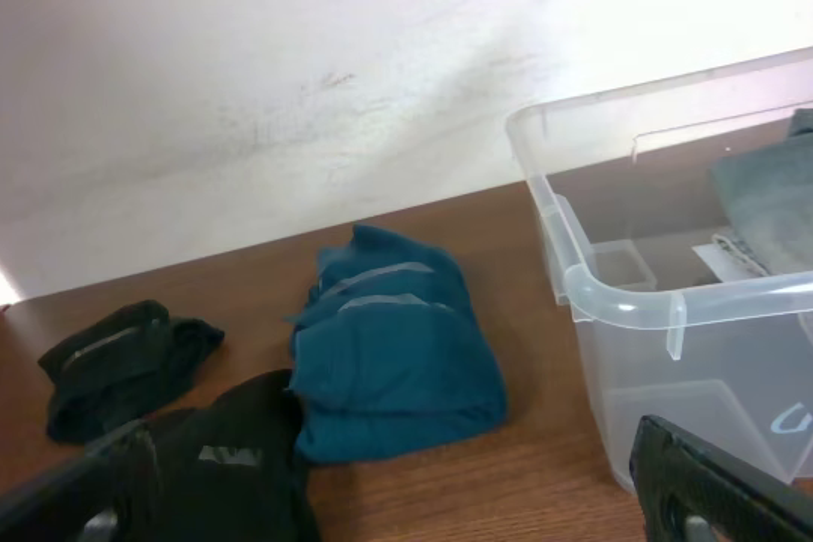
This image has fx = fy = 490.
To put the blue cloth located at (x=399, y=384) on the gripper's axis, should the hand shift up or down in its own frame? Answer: down
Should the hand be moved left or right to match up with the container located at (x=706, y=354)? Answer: right
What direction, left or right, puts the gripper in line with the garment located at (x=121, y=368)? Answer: left
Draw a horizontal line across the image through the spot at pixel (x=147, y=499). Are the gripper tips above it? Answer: yes
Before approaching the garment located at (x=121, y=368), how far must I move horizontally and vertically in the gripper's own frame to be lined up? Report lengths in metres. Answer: left 0.224 metres; down 0.169 metres
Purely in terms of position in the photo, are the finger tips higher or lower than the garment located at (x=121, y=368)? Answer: lower
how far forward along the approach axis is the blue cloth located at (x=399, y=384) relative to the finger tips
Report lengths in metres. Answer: 0.150 metres
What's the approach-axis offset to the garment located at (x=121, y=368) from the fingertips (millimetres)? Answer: 245 millimetres
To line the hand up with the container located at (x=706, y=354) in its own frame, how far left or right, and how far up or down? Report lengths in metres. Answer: right 0.110 metres; down 0.030 metres
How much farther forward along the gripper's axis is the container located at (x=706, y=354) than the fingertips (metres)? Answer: 0.072 metres
